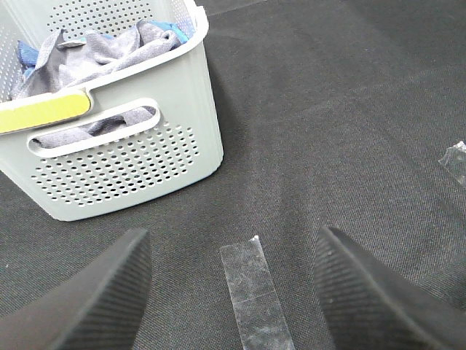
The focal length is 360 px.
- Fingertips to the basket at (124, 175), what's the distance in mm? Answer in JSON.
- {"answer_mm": 298}
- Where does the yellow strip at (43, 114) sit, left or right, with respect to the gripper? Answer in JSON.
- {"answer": "left"}
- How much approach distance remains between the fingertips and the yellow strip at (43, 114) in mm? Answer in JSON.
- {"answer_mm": 194}
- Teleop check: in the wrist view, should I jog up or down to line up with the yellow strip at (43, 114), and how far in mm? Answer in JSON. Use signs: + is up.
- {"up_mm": 1}
